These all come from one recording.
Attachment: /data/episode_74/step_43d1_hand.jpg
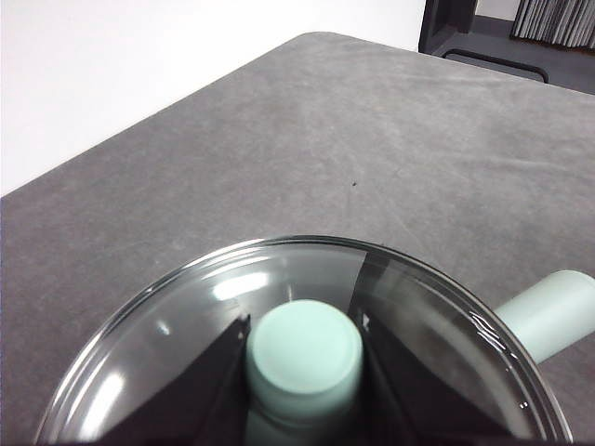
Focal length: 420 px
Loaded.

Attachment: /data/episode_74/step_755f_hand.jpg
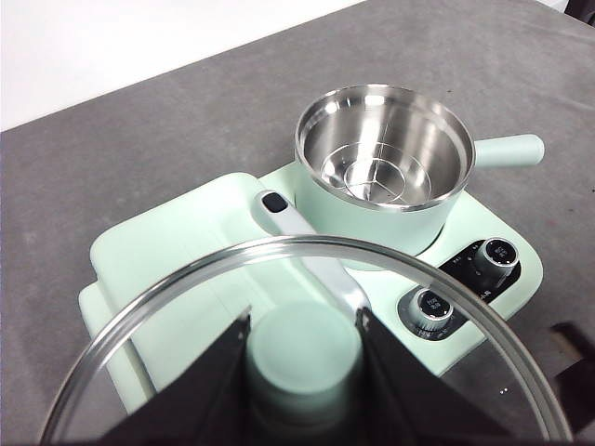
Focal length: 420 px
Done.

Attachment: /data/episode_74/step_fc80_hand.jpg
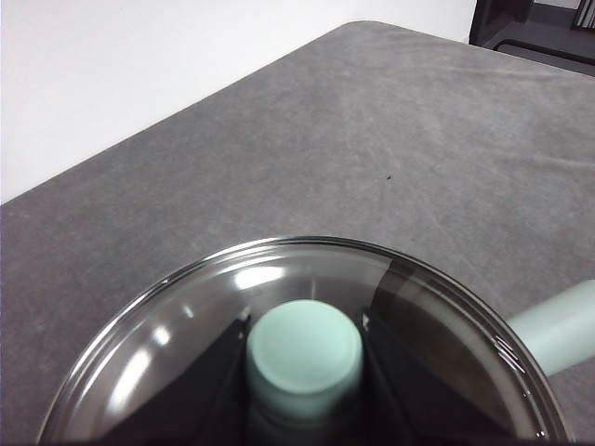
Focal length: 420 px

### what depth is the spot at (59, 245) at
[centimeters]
38.8 cm

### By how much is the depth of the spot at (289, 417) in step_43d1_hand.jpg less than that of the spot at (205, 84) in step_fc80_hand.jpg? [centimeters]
46.8 cm

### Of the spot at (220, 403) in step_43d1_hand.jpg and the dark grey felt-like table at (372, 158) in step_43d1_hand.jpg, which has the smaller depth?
the spot at (220, 403) in step_43d1_hand.jpg

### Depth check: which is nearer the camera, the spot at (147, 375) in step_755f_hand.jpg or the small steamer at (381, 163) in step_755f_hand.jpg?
the spot at (147, 375) in step_755f_hand.jpg

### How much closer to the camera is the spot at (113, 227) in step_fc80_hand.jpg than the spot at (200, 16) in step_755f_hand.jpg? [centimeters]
23.7 cm

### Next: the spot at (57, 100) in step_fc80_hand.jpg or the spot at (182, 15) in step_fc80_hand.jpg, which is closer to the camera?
the spot at (57, 100) in step_fc80_hand.jpg

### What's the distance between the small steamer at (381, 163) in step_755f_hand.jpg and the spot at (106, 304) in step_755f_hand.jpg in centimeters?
29.1 cm

